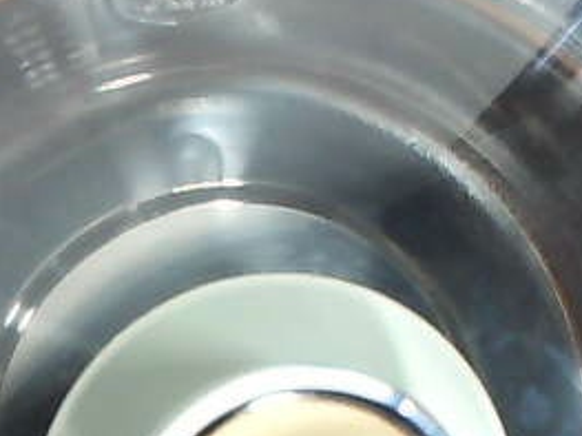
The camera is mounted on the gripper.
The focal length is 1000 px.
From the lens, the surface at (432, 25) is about 0.205 metres away.
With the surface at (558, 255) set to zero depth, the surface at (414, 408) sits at -0.131 metres.
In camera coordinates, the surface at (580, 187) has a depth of 0.225 metres.
